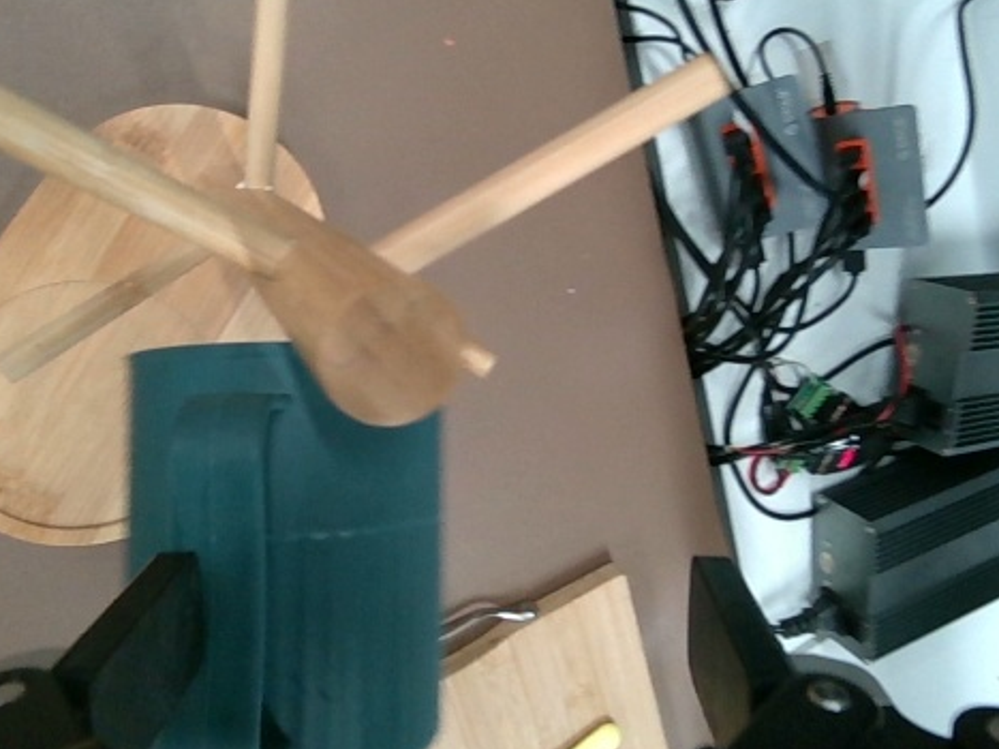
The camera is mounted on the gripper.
whats the distance gripper tips -> the cup at (311, 583)
Measure in centimetres. A rough figure will do.
=> 3cm.
